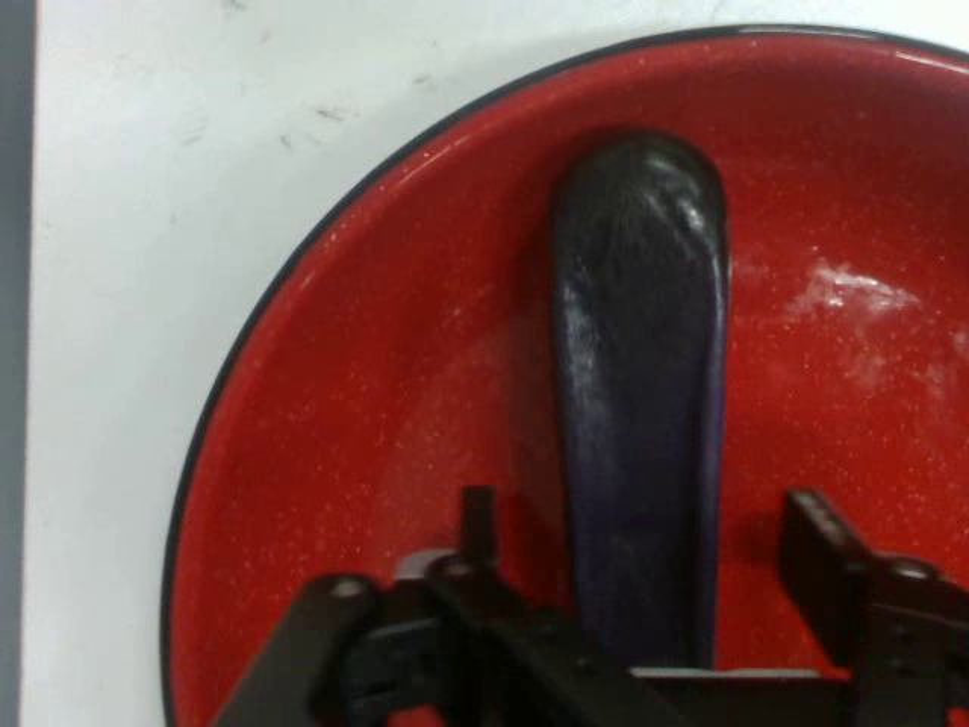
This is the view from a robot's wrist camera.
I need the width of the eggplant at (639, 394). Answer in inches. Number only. 1.4
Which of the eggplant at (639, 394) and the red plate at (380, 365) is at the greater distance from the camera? red plate
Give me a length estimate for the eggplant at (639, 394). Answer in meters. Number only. 0.113
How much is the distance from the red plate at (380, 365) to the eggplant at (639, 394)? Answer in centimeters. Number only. 6.8
